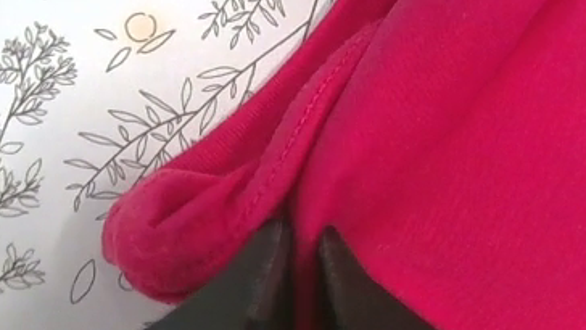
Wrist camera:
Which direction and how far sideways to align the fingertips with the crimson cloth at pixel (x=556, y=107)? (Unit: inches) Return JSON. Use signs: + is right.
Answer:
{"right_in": 3}
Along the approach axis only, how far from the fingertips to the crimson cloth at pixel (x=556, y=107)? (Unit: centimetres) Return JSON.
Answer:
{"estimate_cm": 4}
